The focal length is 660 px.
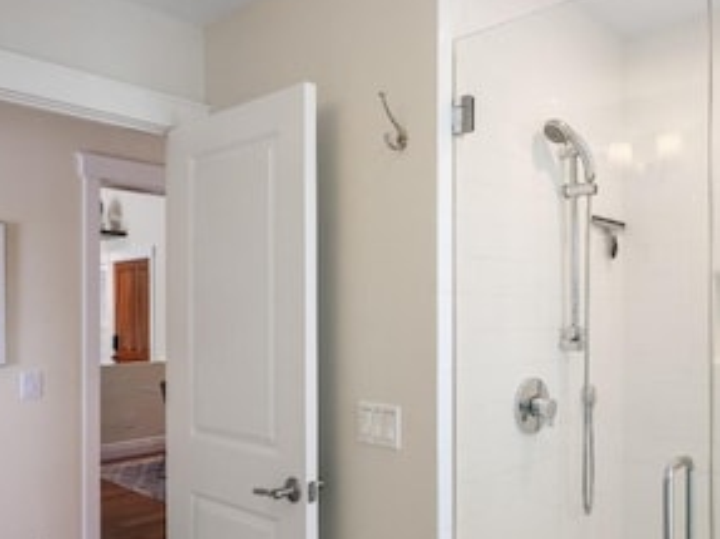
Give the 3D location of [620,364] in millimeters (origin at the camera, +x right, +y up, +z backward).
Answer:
(894, -325, -2092)

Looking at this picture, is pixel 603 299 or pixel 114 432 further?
pixel 114 432

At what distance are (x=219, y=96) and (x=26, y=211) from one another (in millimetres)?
1248

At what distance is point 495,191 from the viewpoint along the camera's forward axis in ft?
6.06

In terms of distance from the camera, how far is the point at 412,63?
1.80m

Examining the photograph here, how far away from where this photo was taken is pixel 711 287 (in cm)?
185

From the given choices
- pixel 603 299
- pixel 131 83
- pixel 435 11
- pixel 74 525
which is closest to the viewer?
pixel 435 11

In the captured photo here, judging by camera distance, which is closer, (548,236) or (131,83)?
(548,236)

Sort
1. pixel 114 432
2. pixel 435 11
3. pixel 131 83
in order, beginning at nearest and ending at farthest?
pixel 435 11
pixel 131 83
pixel 114 432

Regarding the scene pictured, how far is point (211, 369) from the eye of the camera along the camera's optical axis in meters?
2.22

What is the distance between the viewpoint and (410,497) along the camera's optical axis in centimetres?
174

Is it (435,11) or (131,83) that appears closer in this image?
(435,11)

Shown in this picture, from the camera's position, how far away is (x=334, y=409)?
1.98 meters

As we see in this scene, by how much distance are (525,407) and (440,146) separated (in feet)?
2.66

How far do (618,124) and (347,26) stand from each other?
0.89 meters

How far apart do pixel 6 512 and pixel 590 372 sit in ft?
8.41

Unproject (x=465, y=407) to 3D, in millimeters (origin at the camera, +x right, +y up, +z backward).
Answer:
(296, -377, -1749)

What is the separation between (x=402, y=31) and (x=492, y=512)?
1355 mm

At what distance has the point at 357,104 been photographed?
1965 mm

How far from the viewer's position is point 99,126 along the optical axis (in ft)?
11.1

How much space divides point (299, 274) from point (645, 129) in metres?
1.17

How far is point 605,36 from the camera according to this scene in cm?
199

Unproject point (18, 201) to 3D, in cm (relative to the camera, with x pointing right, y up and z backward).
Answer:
(-139, 27, -328)
